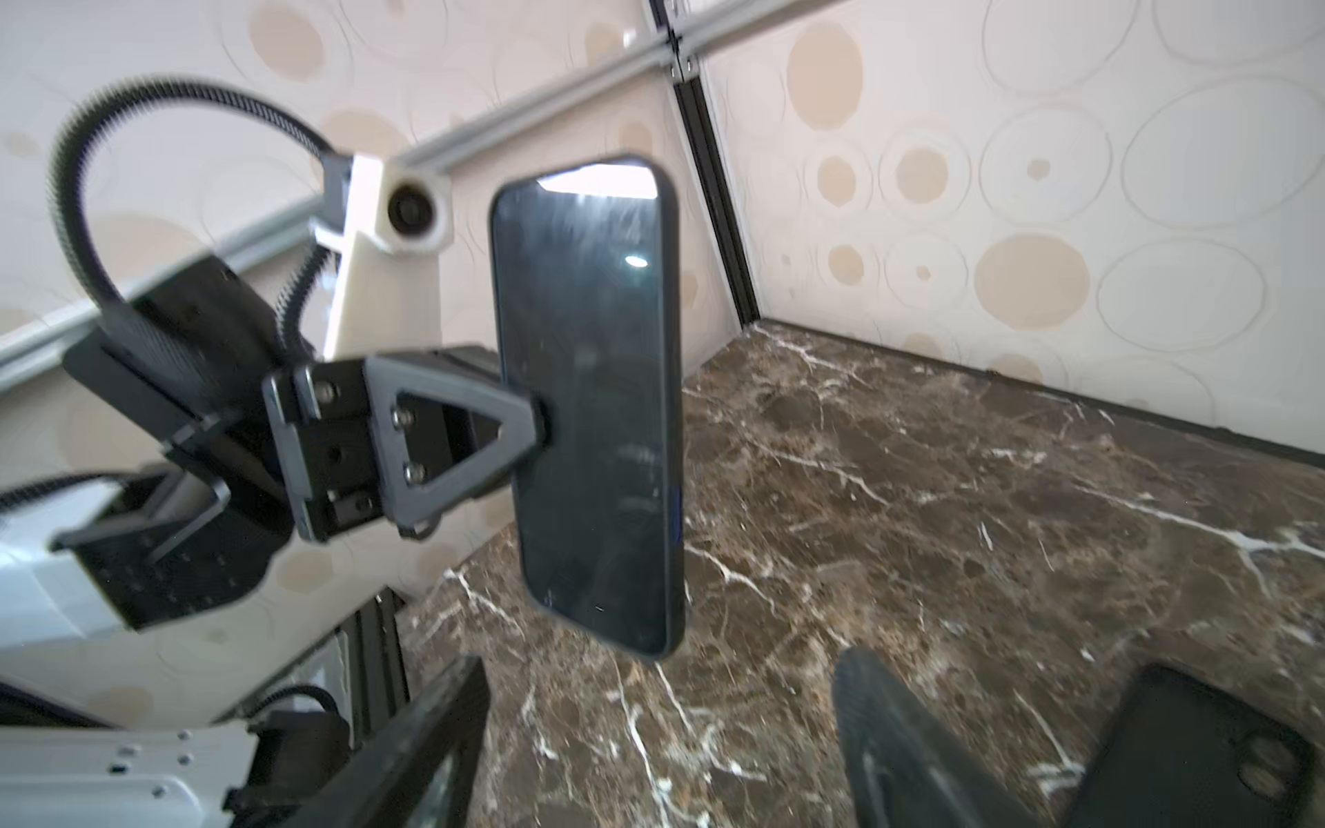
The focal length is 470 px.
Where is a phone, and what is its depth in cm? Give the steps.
Location: (587, 401)
Opposite edges: (582, 162), (592, 634)
Apparent size = √((592 - 582)² + (634 - 162)²) = 472 px
Actual size ≈ 14.7 cm
Depth = focal length × actual size / apparent size = 470 × 14.7 / 472 = 14.6 cm
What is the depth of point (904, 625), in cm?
38.7
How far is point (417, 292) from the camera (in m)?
0.212
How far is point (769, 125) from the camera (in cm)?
64.0
